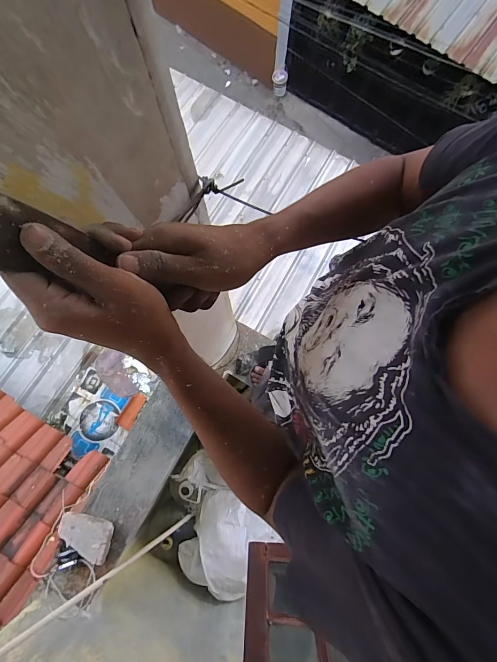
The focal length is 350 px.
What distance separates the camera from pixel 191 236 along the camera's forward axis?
10.68 inches

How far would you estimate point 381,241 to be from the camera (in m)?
0.335

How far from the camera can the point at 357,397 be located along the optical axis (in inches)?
10.26

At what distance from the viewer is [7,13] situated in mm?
162

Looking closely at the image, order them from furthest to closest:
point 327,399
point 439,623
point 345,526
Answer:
point 327,399 > point 345,526 > point 439,623

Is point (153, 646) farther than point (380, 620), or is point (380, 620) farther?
point (153, 646)

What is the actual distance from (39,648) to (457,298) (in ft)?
5.175

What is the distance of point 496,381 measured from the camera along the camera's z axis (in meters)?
0.193

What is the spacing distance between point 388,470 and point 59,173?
287 millimetres

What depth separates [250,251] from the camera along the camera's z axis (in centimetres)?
29.1

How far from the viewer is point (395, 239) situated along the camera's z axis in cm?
30.8

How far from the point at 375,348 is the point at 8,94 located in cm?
27.7

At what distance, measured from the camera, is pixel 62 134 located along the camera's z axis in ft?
0.723

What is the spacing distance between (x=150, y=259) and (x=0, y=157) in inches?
3.97

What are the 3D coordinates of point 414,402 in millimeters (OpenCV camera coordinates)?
(104, 45, 221)

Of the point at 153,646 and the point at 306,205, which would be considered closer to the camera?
the point at 306,205

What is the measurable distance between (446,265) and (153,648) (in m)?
1.769

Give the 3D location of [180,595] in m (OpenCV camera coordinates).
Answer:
(-0.328, 1.283, 1.705)

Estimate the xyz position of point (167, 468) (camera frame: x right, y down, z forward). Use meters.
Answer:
(-0.342, 0.578, 1.479)

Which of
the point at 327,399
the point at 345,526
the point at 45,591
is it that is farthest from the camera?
the point at 45,591

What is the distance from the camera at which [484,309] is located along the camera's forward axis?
0.682 ft

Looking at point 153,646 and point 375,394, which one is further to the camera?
point 153,646

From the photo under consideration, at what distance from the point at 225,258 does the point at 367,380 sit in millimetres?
143
